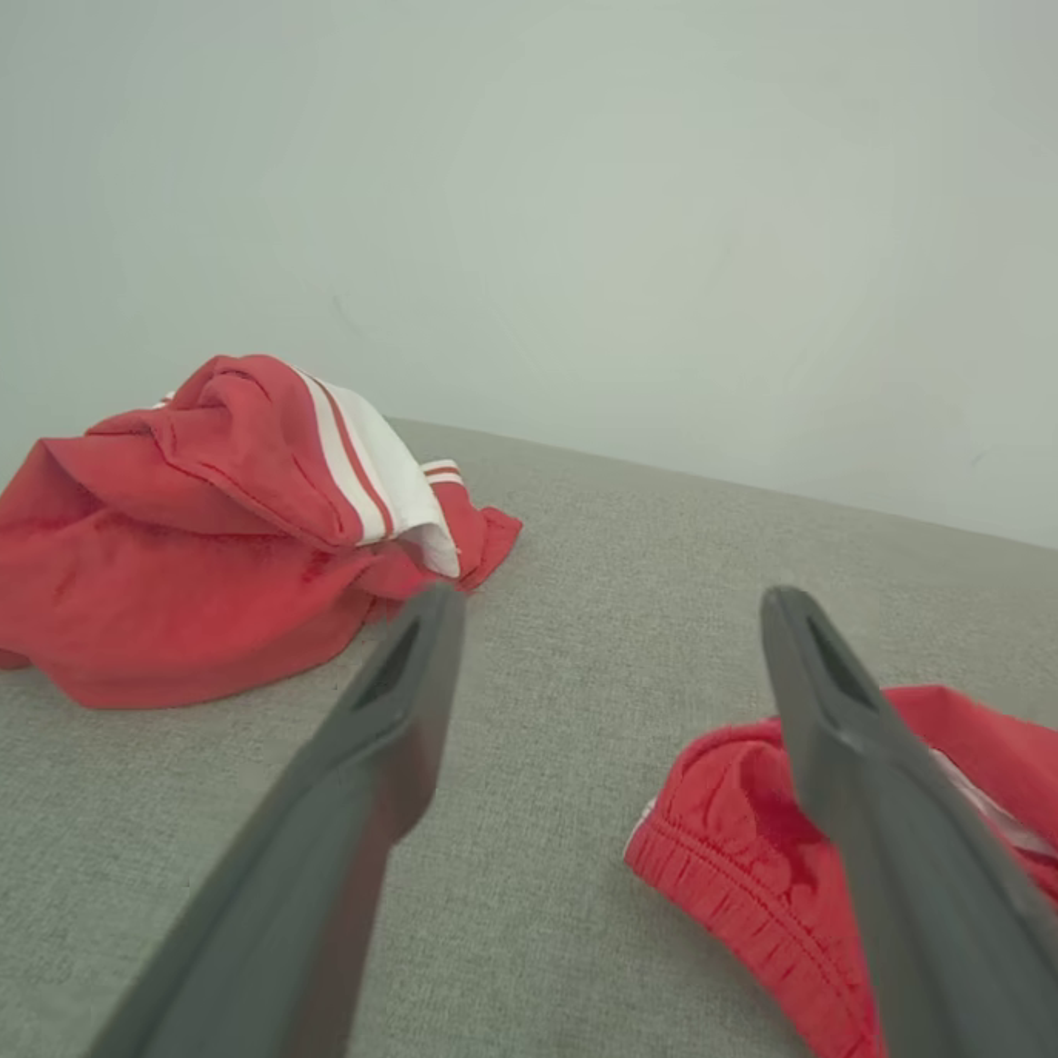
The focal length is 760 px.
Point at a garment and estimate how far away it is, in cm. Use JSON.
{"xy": [204, 536], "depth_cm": 24.4}
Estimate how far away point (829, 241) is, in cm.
58.8
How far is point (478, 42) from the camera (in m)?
0.564
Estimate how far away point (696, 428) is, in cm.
67.1
